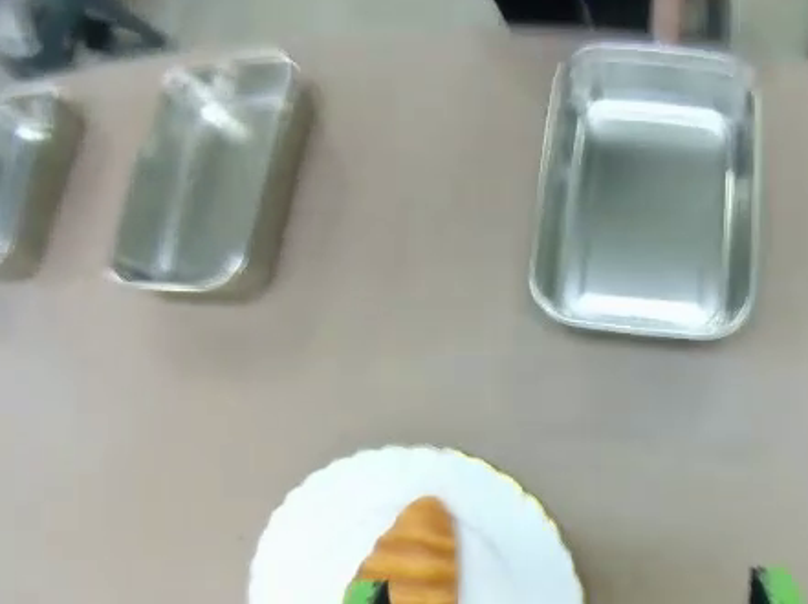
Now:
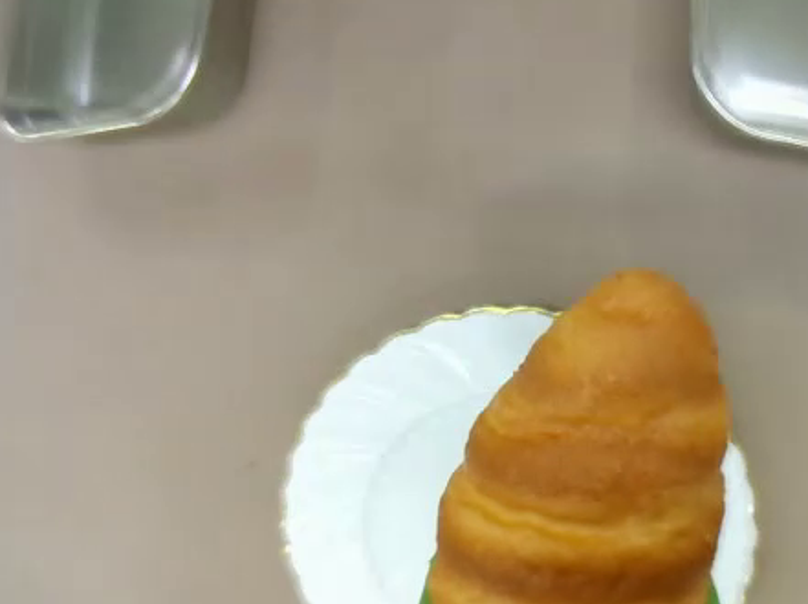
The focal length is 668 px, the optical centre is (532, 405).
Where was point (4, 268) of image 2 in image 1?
[88, 372]
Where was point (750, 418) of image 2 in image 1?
[584, 519]
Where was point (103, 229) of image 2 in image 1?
[168, 358]
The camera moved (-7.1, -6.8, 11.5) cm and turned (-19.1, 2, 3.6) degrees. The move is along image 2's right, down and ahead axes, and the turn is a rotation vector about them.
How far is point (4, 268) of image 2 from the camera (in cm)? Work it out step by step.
Same point in image 1: (88, 372)
Lens distortion: too large to triangulate
Depth ≈ 28.1 cm
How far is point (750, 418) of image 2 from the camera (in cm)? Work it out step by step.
Same point in image 1: (584, 519)
Lens distortion: small
Corrected for the turn = (584, 519) rotated by (19.1, -2, -3.6) degrees = (560, 292)
Parallax in x = 560 - 750 = -190 px
Pixels from centre = 560 - 532 = 28 px
Depth = (focal length × move right - pixels from centre × move ahead) / parallax = (668 × (-7.1) - 28 × 11.5) / (-190) = (-4742.8 - 322) / (-190) = -5064.8 / (-190) = 26.7 cm
